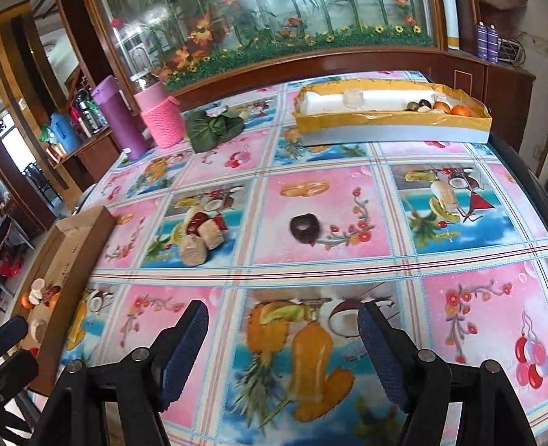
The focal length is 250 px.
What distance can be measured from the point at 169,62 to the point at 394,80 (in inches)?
51.35

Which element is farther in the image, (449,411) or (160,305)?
(160,305)

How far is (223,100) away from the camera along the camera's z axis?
22.89 inches

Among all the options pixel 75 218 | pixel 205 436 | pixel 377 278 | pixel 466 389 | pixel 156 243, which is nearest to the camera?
pixel 466 389

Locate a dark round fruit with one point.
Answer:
(304, 227)

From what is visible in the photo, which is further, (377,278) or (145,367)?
(377,278)

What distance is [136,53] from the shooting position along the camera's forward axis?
1091mm

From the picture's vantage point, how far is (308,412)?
125 millimetres

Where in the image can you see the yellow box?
[387, 126]

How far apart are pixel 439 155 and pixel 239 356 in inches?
12.41

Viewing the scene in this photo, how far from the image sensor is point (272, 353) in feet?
0.530

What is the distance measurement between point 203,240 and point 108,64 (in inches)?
72.59

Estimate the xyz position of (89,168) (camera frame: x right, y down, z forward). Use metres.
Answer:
(-1.379, -0.423, 1.455)

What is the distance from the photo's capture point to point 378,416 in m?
0.109

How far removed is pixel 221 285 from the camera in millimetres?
217

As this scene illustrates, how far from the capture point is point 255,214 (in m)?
0.269

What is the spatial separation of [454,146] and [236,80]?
1188mm

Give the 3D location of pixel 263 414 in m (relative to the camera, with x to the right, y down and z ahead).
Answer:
(-0.008, 0.126, 0.130)

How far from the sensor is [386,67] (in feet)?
3.246
